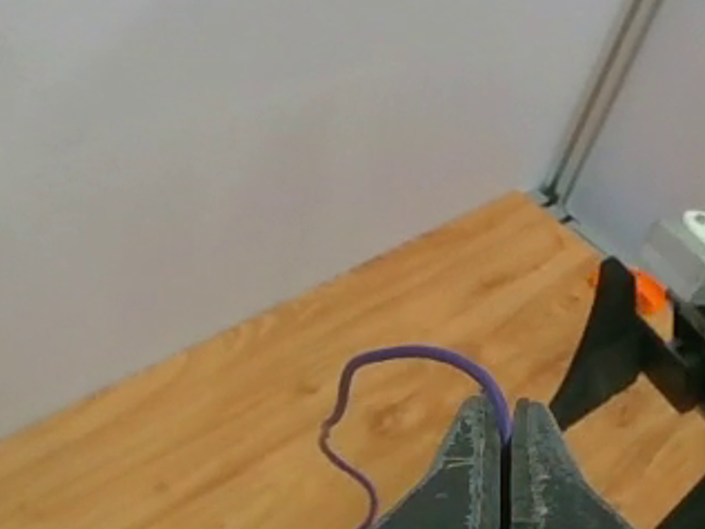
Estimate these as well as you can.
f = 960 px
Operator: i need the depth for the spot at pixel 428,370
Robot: Maybe 86.3 centimeters.
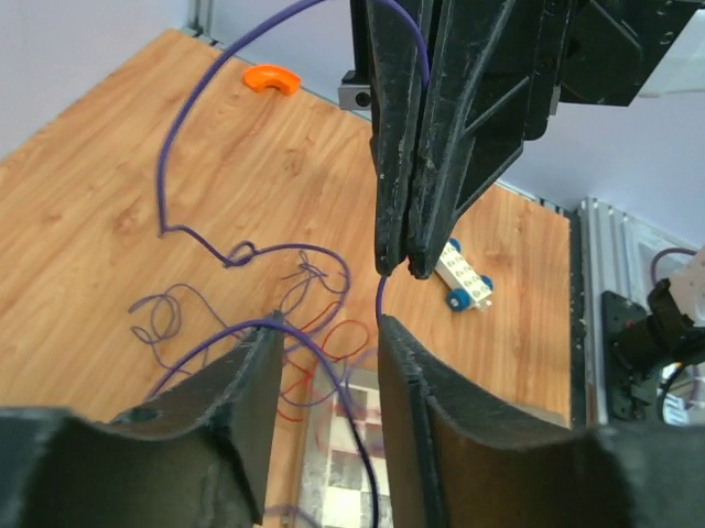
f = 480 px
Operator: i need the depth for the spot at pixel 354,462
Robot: Maybe 42.2 centimeters.
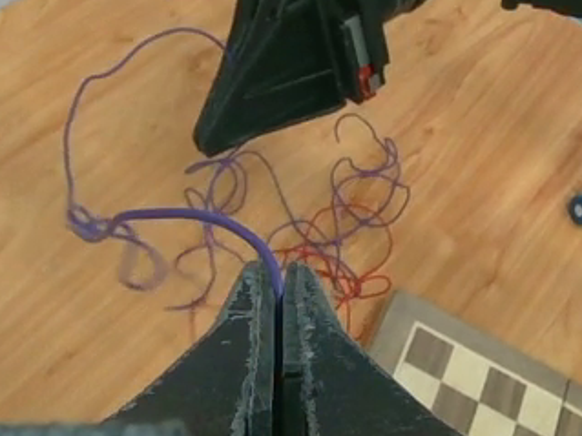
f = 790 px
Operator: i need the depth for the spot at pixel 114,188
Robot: Maybe 59.5 centimeters.
